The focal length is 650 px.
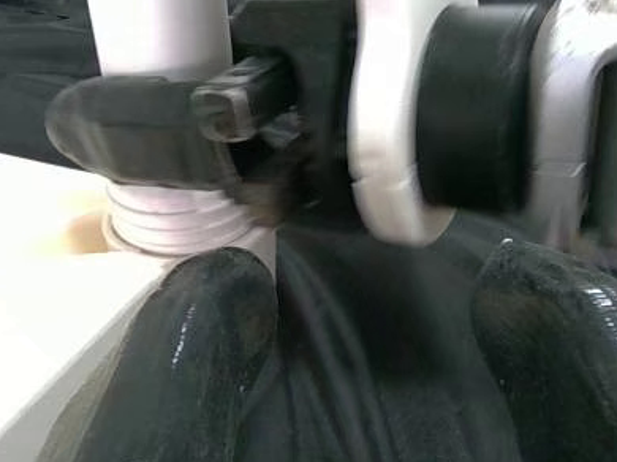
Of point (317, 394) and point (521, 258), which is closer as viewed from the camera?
point (521, 258)

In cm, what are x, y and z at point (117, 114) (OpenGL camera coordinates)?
(-4.1, 2.5, -13.9)

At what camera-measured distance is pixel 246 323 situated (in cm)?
9.2

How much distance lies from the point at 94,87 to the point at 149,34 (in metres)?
0.018

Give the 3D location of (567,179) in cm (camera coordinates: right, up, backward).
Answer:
(4.6, 0.9, -11.3)

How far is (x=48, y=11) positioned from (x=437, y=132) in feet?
1.387

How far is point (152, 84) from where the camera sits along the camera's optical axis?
136 mm

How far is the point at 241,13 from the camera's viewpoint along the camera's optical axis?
13.6 centimetres

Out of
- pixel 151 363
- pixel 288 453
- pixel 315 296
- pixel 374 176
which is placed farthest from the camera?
pixel 315 296

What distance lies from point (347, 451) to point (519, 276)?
0.091 m

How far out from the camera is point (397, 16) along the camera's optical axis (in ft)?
0.374

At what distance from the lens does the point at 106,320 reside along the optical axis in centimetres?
14.5

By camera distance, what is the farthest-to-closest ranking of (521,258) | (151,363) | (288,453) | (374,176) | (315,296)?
(315,296)
(288,453)
(374,176)
(521,258)
(151,363)

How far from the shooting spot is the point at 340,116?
12.5cm

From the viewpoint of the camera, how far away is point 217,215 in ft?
0.505

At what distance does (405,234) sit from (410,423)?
0.058m

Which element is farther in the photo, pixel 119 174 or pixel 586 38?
pixel 119 174

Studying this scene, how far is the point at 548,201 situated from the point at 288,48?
5.7 centimetres

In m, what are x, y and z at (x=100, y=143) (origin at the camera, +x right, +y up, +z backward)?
(-0.046, 0.020, -0.145)

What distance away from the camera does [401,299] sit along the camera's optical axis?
0.670 feet

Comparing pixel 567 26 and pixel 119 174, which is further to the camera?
pixel 119 174

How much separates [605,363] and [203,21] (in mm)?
110

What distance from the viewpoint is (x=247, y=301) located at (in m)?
0.092
